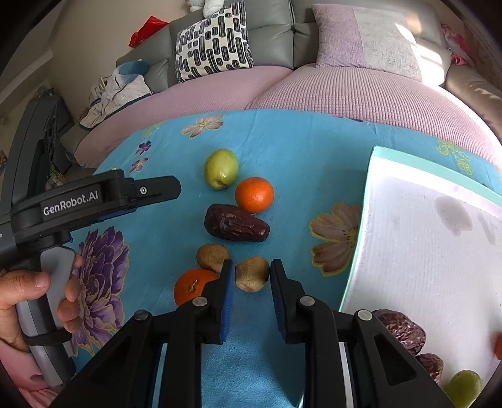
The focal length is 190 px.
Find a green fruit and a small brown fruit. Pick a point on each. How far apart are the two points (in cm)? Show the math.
Green fruit: at (222, 164), depth ≈ 19.5 cm
Small brown fruit: at (253, 271), depth ≈ 12.2 cm
Offset across the image ≈ 9.5 cm
Depth offset = 19.5 - 12.2 = 7.3 cm
Distance = √(offset across the image² + depth offset²) = √(9.5² + 7.3²) = 12.0 cm
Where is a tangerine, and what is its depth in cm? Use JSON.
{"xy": [189, 287], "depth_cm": 12.2}
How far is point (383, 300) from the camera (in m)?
0.10
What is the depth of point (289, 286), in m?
0.09
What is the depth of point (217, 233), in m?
0.16
